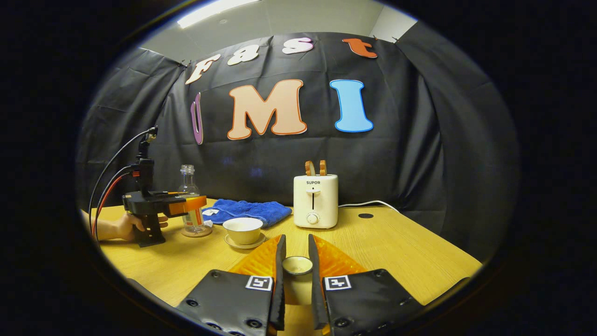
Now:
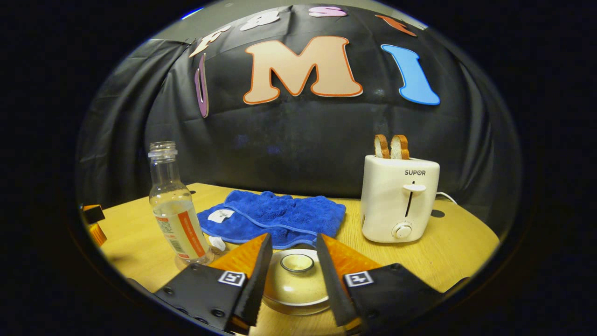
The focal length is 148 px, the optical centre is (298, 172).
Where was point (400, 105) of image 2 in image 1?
[335, 136]
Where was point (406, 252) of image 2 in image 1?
[320, 234]
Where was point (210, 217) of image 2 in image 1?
[203, 213]
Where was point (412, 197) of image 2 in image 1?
[314, 197]
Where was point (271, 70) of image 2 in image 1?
[246, 113]
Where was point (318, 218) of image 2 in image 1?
[266, 211]
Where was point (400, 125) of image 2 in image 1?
[333, 151]
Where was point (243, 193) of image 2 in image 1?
[226, 201]
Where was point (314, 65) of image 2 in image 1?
[274, 110]
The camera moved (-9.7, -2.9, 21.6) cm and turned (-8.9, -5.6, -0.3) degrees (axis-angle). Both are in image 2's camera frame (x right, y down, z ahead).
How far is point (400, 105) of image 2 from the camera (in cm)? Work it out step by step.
Same point in image 1: (335, 136)
Lens distortion: too large to triangulate
Estimated depth ≈ 32.9 cm
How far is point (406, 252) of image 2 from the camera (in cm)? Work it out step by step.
Same point in image 1: (320, 234)
Lens distortion: too large to triangulate
Estimated depth ≈ 17.5 cm
